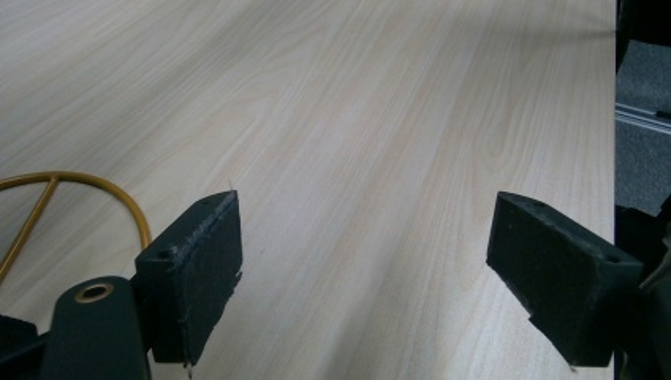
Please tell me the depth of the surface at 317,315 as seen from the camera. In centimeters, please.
16.6 cm

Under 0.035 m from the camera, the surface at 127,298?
no

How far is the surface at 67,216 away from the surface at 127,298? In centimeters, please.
18.2 cm

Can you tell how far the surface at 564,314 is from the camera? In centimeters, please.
7.4 cm

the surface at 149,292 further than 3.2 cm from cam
yes

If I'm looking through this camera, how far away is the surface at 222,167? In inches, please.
8.6 in

